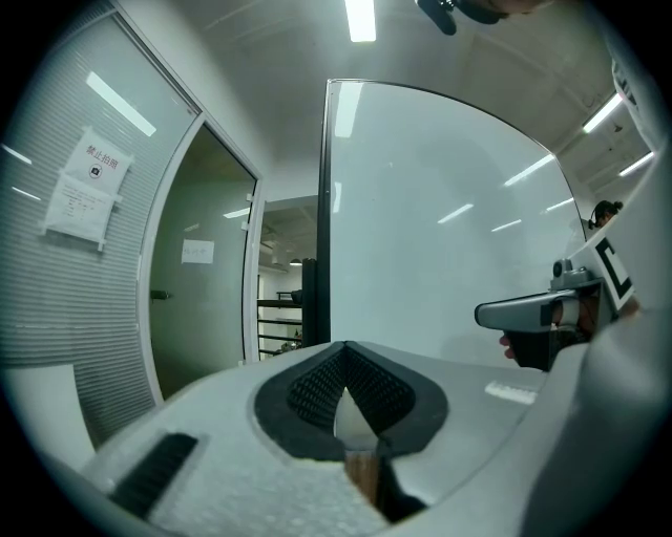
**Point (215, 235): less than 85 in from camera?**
Yes

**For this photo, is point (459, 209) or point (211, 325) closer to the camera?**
point (459, 209)

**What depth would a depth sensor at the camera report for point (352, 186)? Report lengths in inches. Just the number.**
9.9

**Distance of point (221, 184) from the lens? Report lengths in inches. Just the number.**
43.8

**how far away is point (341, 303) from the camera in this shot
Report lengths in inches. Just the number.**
9.0

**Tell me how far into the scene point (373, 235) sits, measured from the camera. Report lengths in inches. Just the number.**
9.5

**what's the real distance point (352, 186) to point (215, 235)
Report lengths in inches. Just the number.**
54.4

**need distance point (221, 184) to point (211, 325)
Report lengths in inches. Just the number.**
48.2

